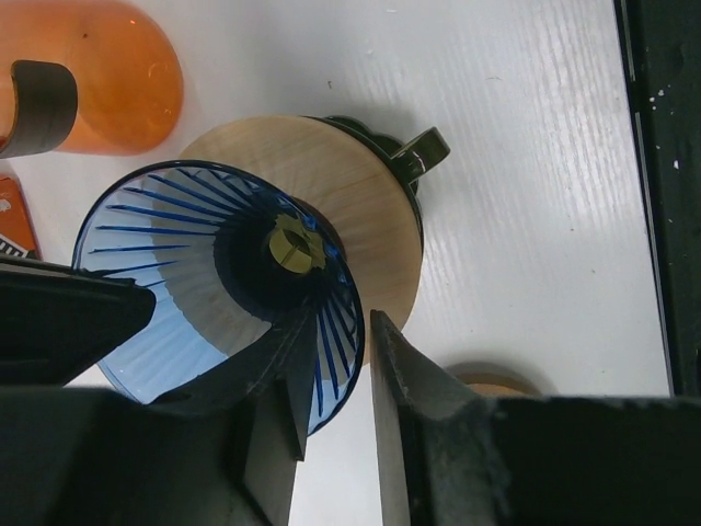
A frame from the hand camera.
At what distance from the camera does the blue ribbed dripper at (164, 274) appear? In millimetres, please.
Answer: 161 millimetres
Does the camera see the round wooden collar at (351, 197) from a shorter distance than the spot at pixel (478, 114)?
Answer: Yes
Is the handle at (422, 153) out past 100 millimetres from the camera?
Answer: Yes
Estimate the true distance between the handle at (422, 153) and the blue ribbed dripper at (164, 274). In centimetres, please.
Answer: 11 centimetres
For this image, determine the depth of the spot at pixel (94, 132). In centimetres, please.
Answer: 22 centimetres
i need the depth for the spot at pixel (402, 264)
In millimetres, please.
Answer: 169 millimetres
